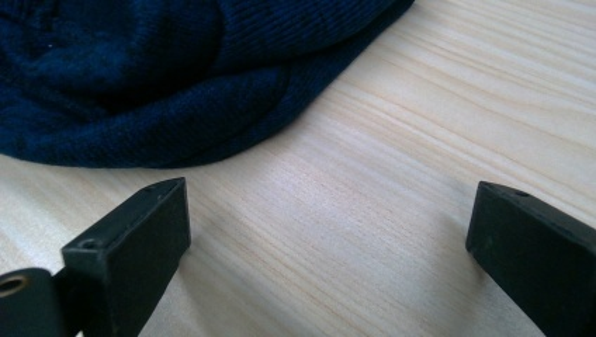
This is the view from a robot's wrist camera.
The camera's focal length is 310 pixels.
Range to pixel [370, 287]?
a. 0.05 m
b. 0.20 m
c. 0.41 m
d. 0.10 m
d

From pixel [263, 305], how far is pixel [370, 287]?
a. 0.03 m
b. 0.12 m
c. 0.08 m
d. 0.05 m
a

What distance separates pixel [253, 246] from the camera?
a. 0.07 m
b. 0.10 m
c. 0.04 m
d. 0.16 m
b

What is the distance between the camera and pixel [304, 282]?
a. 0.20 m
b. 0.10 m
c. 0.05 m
b

